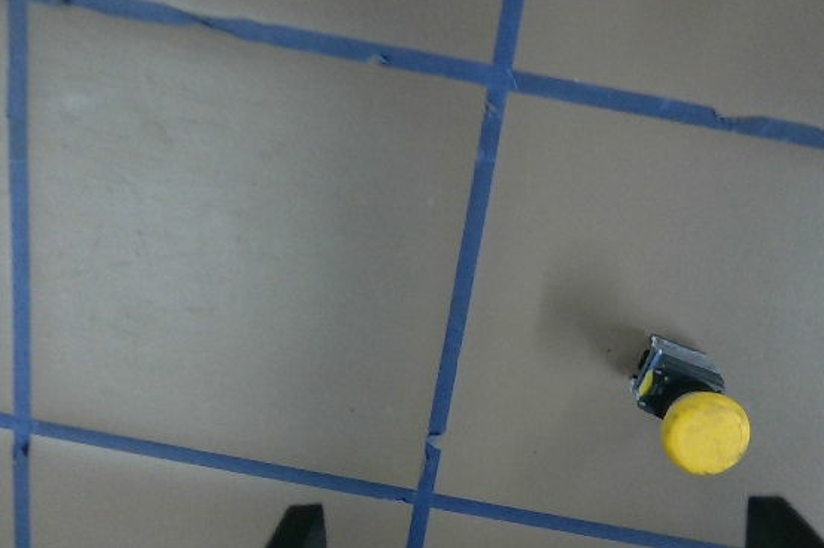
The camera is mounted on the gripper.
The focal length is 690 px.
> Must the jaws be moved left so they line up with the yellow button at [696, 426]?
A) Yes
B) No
B)
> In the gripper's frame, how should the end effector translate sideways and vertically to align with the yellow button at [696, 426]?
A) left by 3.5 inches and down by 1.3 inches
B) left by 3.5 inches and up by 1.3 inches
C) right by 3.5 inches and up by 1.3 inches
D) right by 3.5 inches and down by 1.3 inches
D)
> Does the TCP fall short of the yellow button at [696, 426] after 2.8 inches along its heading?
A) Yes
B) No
A)
